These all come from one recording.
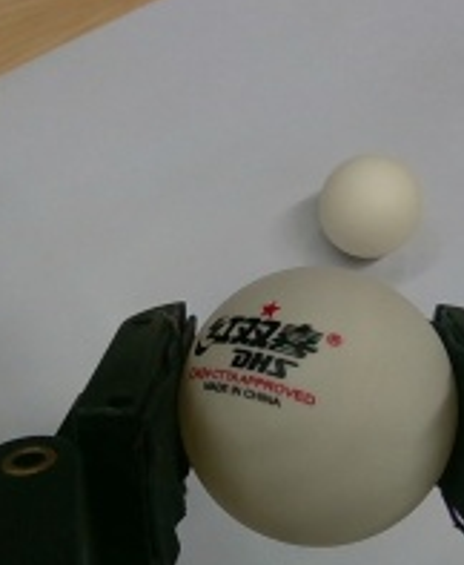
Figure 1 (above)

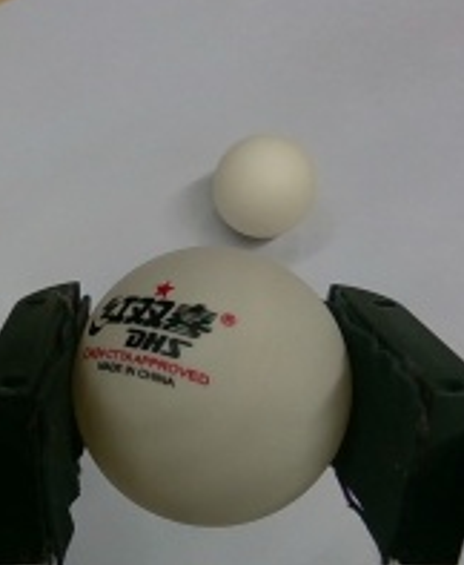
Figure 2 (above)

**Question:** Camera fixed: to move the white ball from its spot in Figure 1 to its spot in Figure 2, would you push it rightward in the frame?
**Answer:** No.

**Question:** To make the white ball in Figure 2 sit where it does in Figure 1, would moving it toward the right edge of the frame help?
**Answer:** Yes.

